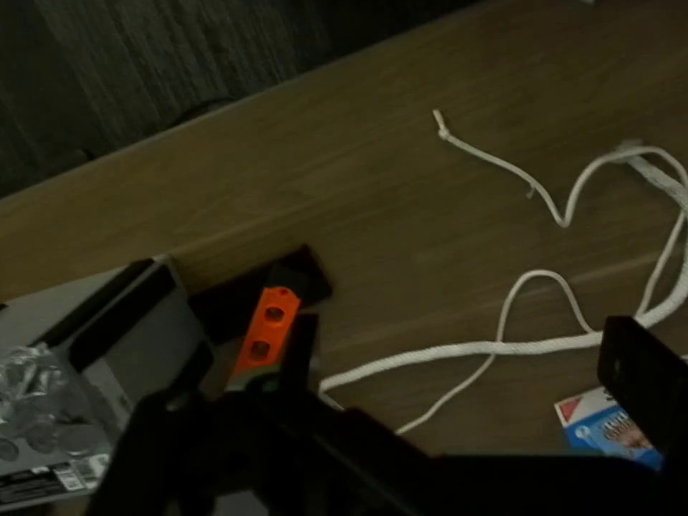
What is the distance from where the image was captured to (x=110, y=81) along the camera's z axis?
55.34 inches

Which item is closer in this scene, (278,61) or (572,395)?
(572,395)

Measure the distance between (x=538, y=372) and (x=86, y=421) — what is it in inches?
17.95

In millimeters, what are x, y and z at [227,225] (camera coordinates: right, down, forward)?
(-125, -35, 572)

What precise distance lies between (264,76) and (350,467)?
4.499 ft

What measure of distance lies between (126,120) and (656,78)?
132.7 cm

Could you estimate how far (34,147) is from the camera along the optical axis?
59.37 inches

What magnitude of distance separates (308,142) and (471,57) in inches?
6.78

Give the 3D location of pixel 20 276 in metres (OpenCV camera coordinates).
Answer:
(-0.383, 0.023, 0.638)

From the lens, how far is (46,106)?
1456 millimetres

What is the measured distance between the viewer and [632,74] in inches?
18.02

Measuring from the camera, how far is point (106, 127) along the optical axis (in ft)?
4.780

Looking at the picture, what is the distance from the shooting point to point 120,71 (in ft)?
4.568

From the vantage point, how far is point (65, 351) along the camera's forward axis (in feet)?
1.349

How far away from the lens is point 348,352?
2.016 feet

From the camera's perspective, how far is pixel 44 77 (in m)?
1.425

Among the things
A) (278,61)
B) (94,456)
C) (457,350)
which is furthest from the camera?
(278,61)

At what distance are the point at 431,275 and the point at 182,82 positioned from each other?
107.7cm

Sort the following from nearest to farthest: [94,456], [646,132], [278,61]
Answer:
[94,456], [646,132], [278,61]

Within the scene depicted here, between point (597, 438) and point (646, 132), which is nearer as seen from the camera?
point (646, 132)

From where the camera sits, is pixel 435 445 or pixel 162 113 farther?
pixel 162 113

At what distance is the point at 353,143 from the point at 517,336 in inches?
10.90

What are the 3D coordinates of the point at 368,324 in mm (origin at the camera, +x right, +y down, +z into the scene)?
(28, 76, 596)
